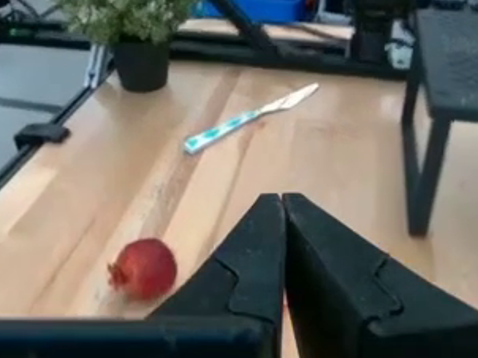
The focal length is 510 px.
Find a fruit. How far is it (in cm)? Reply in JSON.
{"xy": [143, 268], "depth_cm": 38.2}
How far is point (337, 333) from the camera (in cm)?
6.6
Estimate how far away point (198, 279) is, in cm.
6.7
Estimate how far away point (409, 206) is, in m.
0.48
